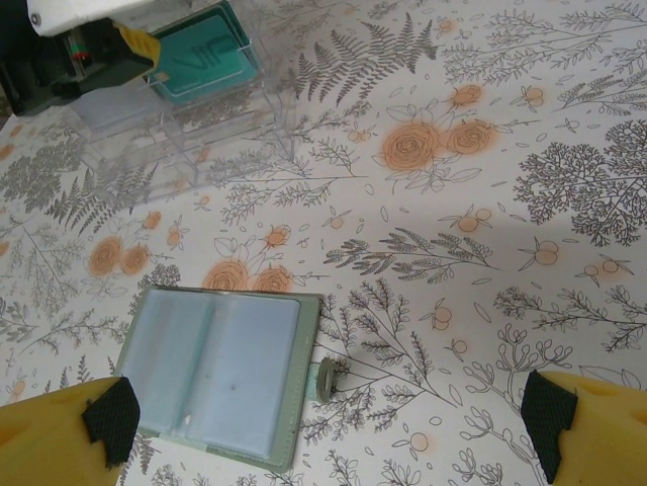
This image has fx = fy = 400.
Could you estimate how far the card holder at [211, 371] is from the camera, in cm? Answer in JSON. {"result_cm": 26.3}
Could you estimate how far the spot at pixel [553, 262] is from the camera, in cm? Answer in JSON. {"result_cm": 21.9}
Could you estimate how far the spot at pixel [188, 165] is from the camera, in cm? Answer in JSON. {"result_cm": 37.6}
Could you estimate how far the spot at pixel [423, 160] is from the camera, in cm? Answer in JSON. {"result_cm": 28.0}
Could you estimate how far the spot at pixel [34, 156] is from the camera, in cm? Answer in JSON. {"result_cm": 50.6}
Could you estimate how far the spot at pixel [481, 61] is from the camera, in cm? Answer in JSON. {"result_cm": 29.8}
